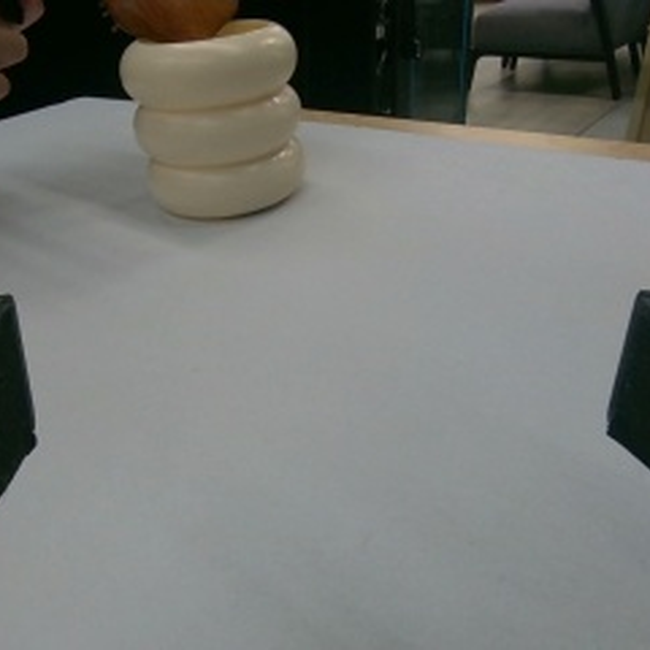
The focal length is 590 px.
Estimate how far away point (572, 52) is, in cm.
298.4
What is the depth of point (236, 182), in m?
0.343
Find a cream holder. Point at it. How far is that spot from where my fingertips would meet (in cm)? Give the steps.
Where the fingertips would meet: pixel (324, 370), depth ≈ 11.2 cm
Cream holder: pixel (218, 115), depth ≈ 32.4 cm
Ahead = object depth − fingertip depth = 32.4 − 11.2 = 21.2 cm
Right of the fingertips ≈ -4.1 cm
Down from the fingertips ≈ -12.5 cm
Total distance = √(ahead² + right² + down²) = √(21.2² + (-4.1)² + (-12.5)²) = 24.9 cm
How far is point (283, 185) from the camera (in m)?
0.358
